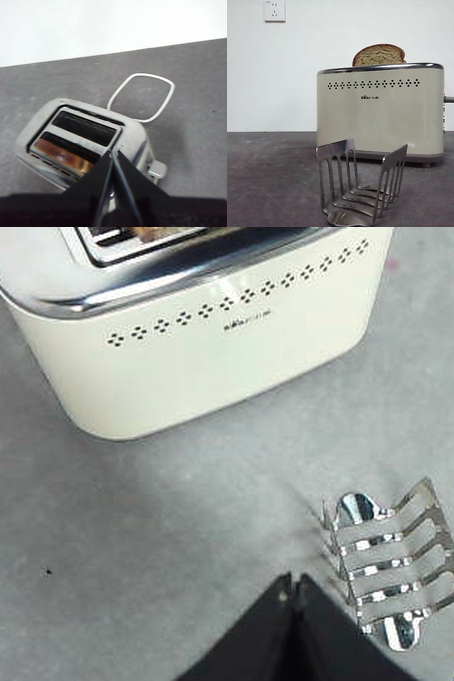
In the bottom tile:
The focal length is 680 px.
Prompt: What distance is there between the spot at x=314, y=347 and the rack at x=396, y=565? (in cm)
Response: 17.0

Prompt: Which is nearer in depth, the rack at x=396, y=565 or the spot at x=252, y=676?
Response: spot at x=252, y=676

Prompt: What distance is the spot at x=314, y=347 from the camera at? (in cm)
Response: 50.1

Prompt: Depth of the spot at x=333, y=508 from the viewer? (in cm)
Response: 50.1

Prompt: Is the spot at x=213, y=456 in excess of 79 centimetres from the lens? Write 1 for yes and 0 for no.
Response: 0

